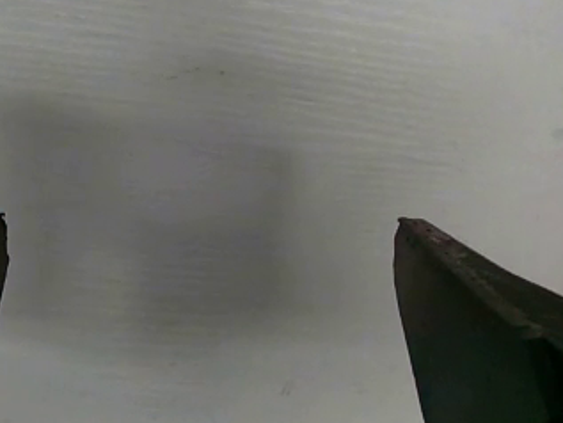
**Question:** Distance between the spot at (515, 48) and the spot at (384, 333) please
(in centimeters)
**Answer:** 10.1 centimeters

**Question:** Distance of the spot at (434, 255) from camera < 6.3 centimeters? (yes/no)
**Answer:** no

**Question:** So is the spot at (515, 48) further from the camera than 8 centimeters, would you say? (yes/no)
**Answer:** yes

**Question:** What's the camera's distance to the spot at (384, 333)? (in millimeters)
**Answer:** 241 millimeters

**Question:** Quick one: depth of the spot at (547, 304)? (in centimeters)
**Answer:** 9.9 centimeters

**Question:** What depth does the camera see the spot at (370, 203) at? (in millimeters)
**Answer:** 218 millimeters

